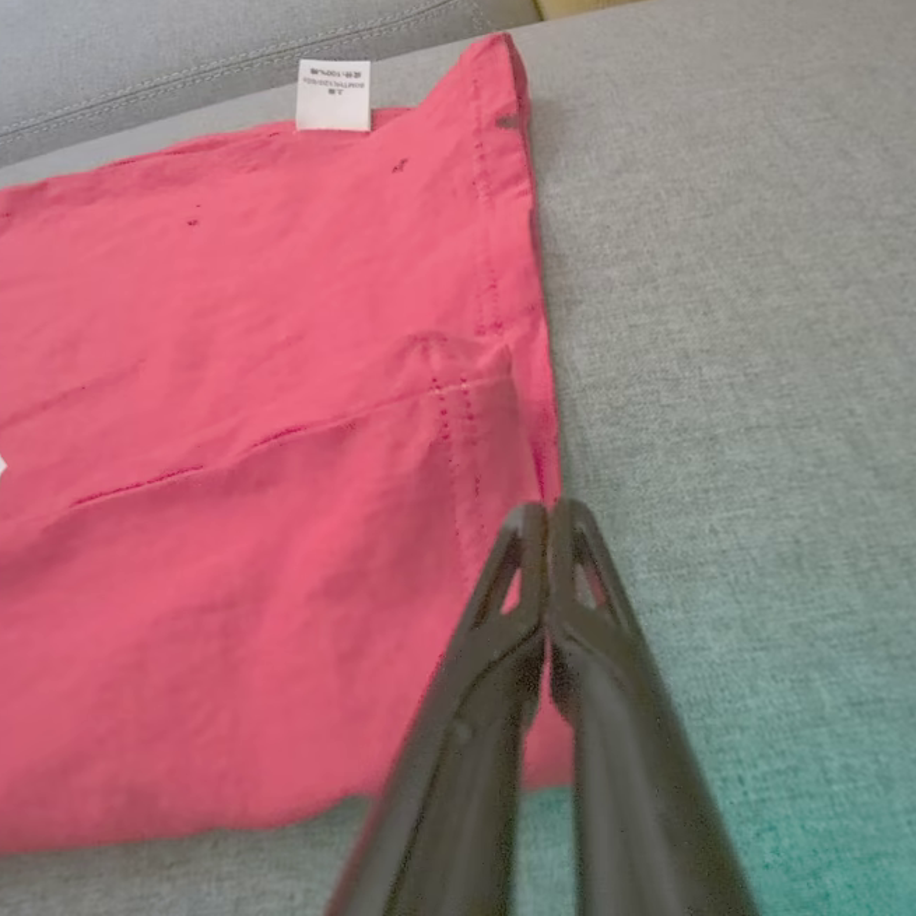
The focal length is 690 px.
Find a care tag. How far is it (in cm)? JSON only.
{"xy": [330, 81], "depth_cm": 24.9}
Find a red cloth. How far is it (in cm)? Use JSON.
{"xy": [175, 368], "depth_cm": 18.4}
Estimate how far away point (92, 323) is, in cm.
20.2
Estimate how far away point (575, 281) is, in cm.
18.4
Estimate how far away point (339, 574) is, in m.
0.125
